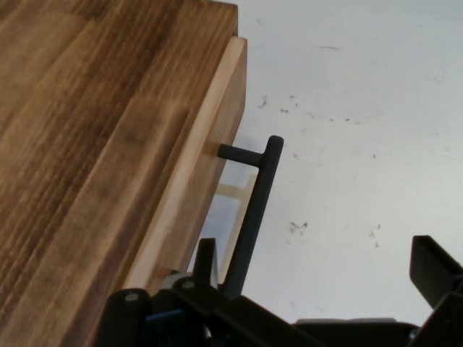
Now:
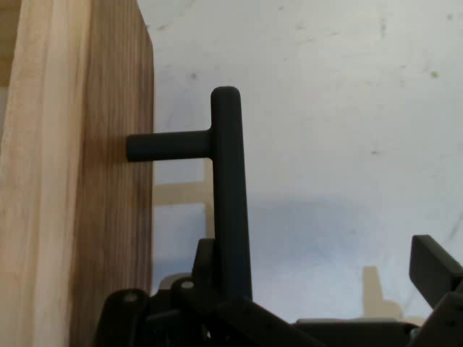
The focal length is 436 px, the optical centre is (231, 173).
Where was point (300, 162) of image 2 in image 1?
[435, 224]
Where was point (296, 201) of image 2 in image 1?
hidden
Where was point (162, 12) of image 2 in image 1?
[361, 113]
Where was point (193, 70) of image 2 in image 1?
[375, 151]
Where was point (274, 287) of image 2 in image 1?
[406, 290]
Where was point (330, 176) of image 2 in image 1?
[453, 238]
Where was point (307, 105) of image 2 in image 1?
[445, 193]
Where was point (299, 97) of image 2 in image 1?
[440, 187]
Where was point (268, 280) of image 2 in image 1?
[403, 285]
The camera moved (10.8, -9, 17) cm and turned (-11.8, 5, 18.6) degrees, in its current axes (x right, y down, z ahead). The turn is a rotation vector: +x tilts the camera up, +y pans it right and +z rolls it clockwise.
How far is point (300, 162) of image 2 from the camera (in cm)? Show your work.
In image 1: (435, 224)
Lens distortion: small
Corrected for the turn = (435, 224) rotated by (11.8, -5, -18.6) degrees = (384, 75)
Shift in y = 75 − 162 = -87 px
Pixels from centre = 75 − 173 = -98 px
Depth = (focal length × move down − pixels from centre × move ahead) ÷ shift = (436 × (-9) − (-98) × 17) ÷ (-87) = (-3924 − (-1666)) ÷ (-87) = -2258 ÷ (-87) = 26.0 cm
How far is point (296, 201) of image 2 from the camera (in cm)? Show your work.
In image 1: hidden, so can't triangulate
Depth ≈ 25.9 cm
